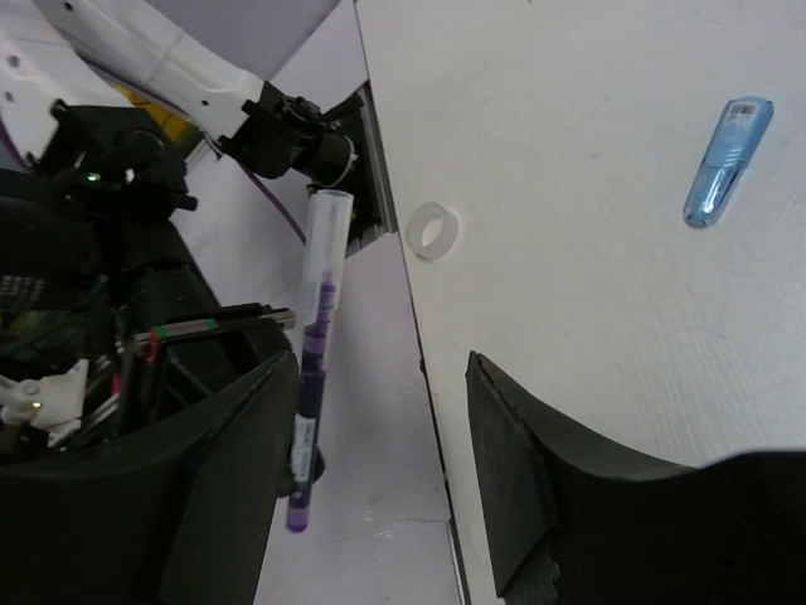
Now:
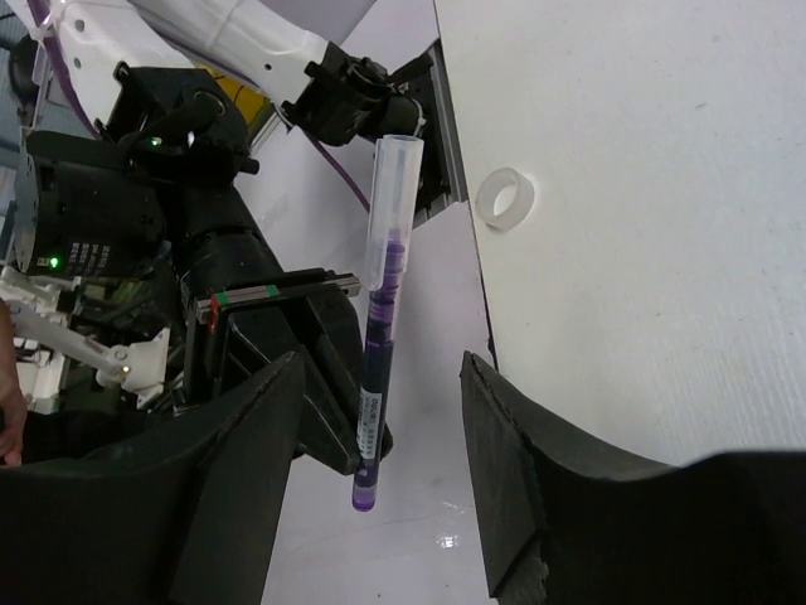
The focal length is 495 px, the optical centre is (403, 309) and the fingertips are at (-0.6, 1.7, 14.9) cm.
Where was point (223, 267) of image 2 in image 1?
[161, 301]
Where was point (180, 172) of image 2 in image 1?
[118, 207]
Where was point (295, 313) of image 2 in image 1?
[232, 345]
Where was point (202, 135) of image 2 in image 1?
[141, 173]
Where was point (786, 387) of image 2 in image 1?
[669, 394]
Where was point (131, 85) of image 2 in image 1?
[69, 122]
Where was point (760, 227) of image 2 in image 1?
[645, 259]
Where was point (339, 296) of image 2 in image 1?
[275, 330]
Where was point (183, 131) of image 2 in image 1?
[122, 168]
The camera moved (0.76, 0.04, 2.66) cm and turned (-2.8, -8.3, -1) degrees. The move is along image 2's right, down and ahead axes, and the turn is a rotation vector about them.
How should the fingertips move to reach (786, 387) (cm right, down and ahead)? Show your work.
Match in image 1: (669, 394)
Lens distortion: small, but there's too little parallax to triangulate reliably
Depth ≈ 26.1 cm
Right of the camera ≈ 20.5 cm
Down from the camera ≈ 4.2 cm
From the fingertips = (right, down, depth) − fingertips = (20.5, 4.2, 26.1) − (-0.6, 1.7, 14.9) = (21.1, 2.5, 11.2) cm
Is that point where the fingertips would close? no
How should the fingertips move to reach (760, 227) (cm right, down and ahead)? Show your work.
Match in image 1: (645, 259)
Lens distortion: small, but there's too little parallax to triangulate reliably
Depth ≈ 28.7 cm
Right of the camera ≈ 21.0 cm
Down from the camera ≈ -4.9 cm
From the fingertips = (right, down, depth) − fingertips = (21.0, -4.9, 28.7) − (-0.6, 1.7, 14.9) = (21.6, -6.6, 13.8) cm
Is that point where the fingertips would close? no
